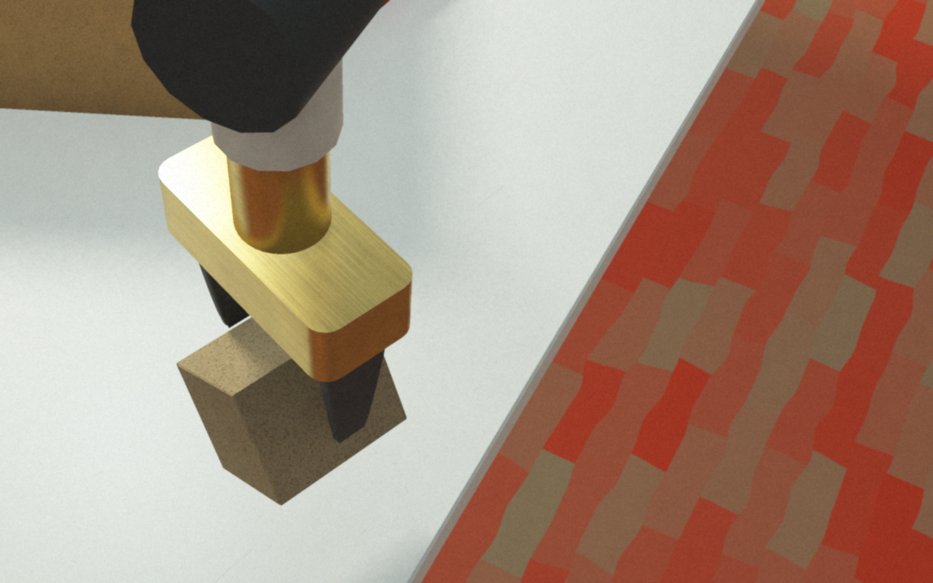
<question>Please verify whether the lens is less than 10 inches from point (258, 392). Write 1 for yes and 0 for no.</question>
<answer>0</answer>
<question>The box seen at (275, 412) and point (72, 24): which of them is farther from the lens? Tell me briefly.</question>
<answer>The farther one is point (72, 24).</answer>
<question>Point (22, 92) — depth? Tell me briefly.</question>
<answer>Somewhere near 40.3 inches.</answer>
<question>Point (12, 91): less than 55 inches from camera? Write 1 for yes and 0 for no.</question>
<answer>1</answer>
